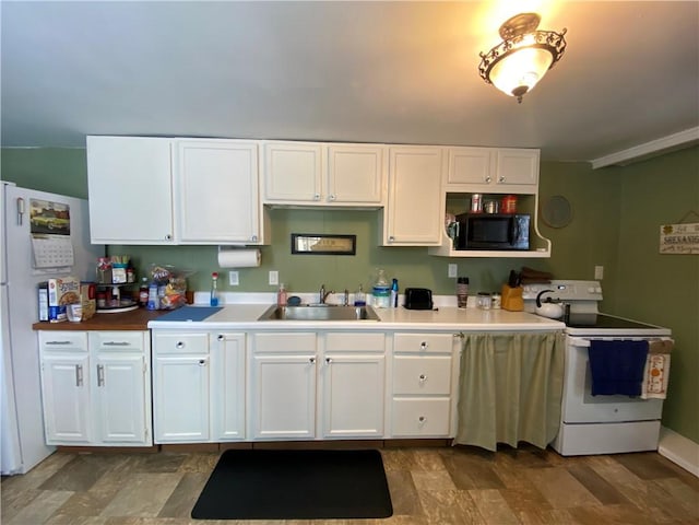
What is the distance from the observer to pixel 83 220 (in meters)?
2.29

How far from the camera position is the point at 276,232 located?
2547mm

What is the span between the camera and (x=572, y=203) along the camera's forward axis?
8.77 feet

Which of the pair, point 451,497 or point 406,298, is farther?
point 406,298

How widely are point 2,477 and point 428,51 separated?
10.7ft

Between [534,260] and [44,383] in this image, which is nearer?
[44,383]

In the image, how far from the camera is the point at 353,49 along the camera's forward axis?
1221 millimetres

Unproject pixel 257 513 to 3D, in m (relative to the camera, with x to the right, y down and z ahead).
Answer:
(-0.49, 1.34, 1.60)

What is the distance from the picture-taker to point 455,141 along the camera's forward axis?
2232 mm

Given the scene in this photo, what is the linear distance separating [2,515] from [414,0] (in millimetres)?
3037

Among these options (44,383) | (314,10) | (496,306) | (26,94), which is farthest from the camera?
(496,306)

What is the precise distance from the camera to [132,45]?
1.22 meters

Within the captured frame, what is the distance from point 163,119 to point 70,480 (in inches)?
89.7

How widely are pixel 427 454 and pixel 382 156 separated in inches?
84.6

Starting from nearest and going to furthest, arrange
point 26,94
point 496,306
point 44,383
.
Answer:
point 26,94 < point 44,383 < point 496,306

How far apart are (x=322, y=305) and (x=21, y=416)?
6.51 feet

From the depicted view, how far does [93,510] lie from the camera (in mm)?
1612

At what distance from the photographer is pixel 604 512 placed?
1648mm

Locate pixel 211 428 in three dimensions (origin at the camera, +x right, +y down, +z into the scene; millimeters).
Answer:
(-929, 1113, 2014)

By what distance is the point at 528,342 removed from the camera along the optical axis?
2.04 metres

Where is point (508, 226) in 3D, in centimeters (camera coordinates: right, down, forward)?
(122, -27, 230)

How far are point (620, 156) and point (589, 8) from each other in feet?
6.42

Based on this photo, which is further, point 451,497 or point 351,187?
point 351,187
